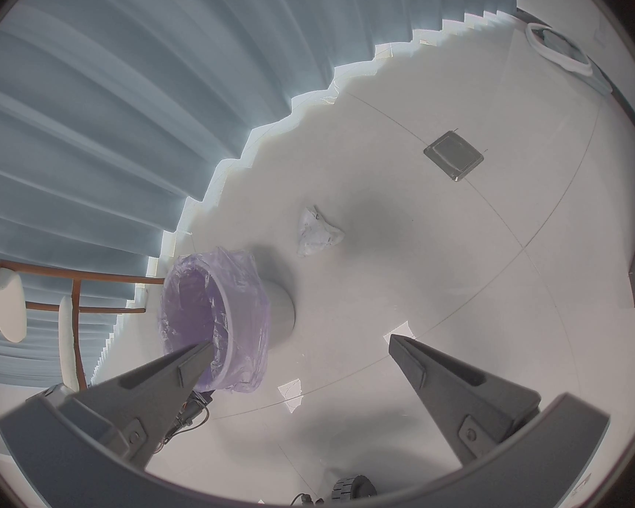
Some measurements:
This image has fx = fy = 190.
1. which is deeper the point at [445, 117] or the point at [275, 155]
point at [275, 155]
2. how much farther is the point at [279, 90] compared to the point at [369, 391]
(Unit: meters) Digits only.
0.108
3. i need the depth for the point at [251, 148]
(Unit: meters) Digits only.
0.638
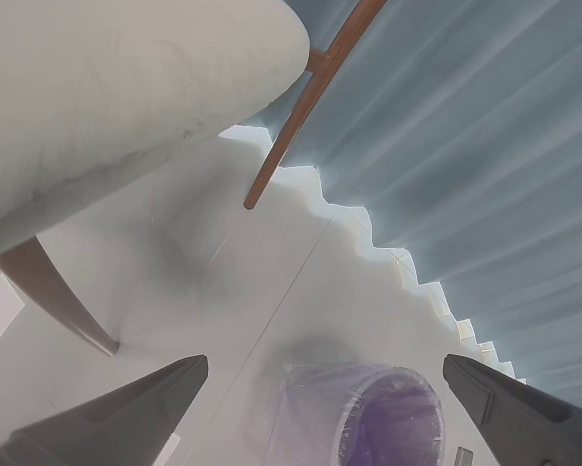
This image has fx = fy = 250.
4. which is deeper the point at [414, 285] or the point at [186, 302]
point at [414, 285]
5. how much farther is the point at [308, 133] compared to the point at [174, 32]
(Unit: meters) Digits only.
0.500
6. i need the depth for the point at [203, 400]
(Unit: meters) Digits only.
0.399
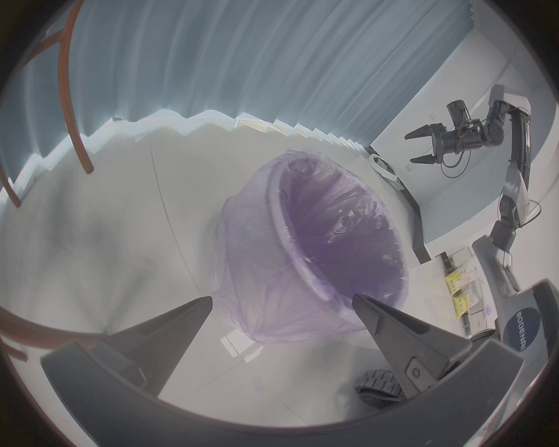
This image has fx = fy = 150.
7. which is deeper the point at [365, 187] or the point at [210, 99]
point at [210, 99]
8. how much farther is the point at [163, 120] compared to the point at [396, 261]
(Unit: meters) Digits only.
0.253
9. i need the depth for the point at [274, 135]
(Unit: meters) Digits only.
0.730
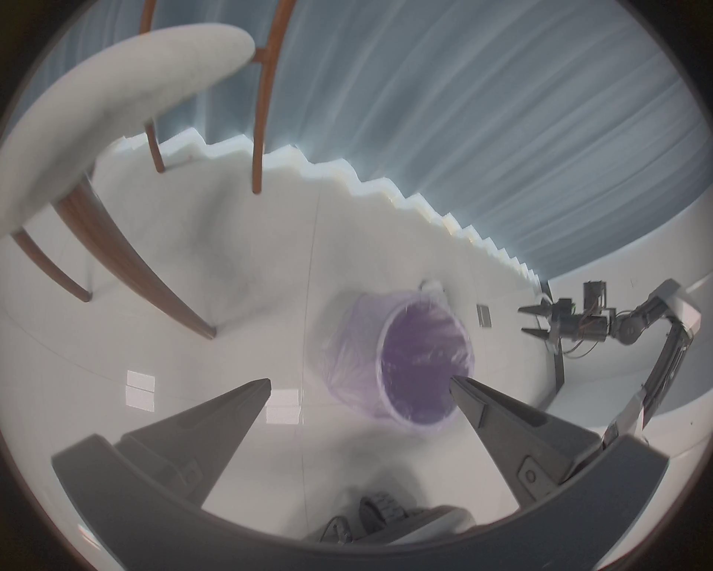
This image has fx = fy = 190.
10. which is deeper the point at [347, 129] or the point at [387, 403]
point at [347, 129]
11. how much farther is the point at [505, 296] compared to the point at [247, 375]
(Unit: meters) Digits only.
0.654
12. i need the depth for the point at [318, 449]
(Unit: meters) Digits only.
0.373
